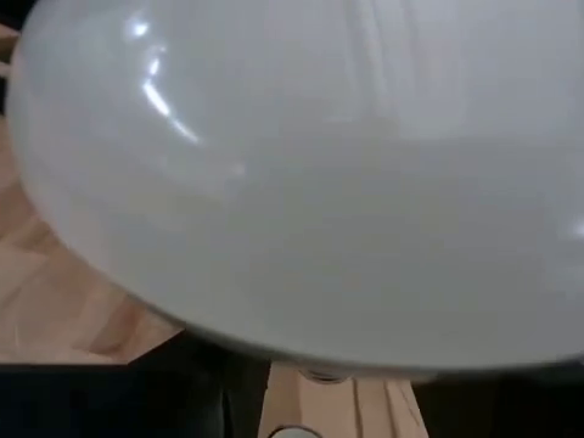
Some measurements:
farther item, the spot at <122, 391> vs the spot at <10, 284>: the spot at <10, 284>
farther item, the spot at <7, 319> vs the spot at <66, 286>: the spot at <66, 286>
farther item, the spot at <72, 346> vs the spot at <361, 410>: the spot at <361, 410>
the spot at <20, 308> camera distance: 27 centimetres
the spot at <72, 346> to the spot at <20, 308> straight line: 5 centimetres
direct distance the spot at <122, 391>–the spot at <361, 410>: 32 centimetres
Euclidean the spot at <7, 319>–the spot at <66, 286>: 5 centimetres
